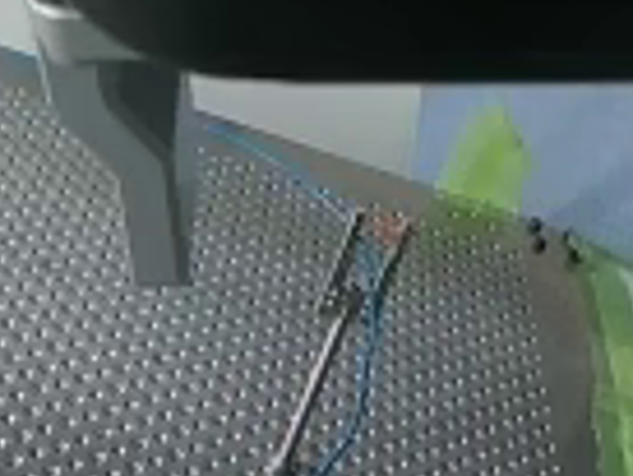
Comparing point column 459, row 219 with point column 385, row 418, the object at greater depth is point column 459, row 219.
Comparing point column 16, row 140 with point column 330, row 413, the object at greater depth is point column 16, row 140.
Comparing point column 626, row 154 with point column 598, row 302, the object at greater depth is point column 626, row 154.
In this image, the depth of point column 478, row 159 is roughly 114.8cm.
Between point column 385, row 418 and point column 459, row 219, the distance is 29.5cm.
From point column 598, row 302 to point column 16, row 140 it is 44.8cm.
